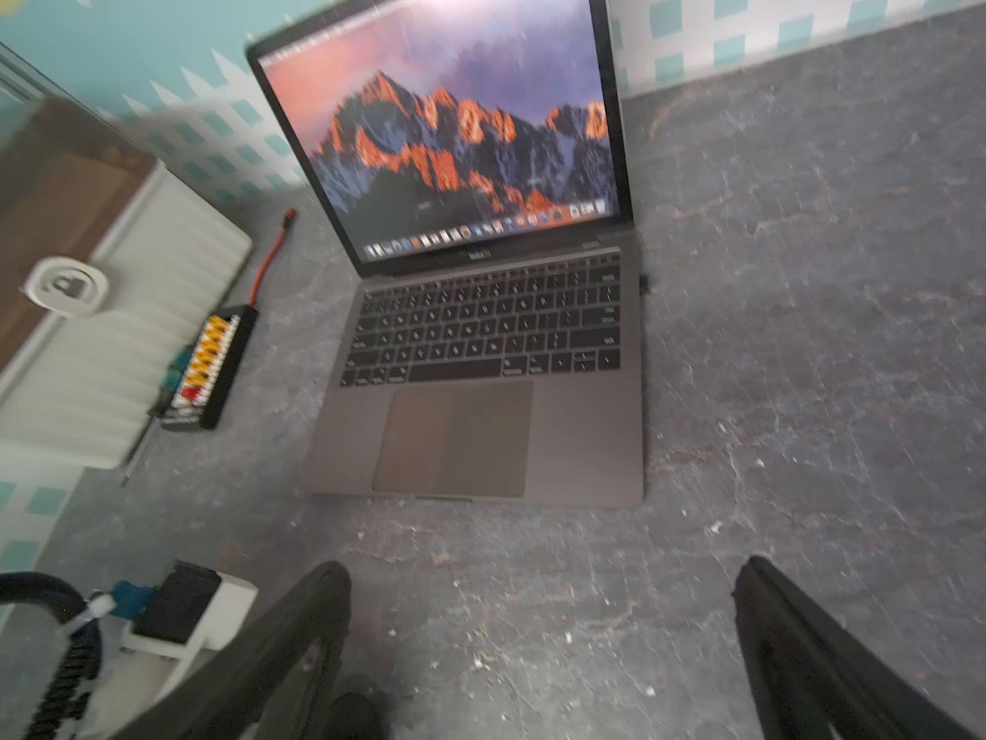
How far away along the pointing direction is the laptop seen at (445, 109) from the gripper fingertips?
Still 13.2 inches.
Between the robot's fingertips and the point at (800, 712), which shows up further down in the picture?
The point at (800, 712) is further down in the picture.
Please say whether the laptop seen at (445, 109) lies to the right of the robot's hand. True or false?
false
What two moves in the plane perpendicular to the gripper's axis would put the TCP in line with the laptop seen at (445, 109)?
You'd move 3.3 inches to the left and 4.2 inches up.
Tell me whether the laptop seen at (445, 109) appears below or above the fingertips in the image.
In the image, the laptop seen at (445, 109) is above the fingertips.
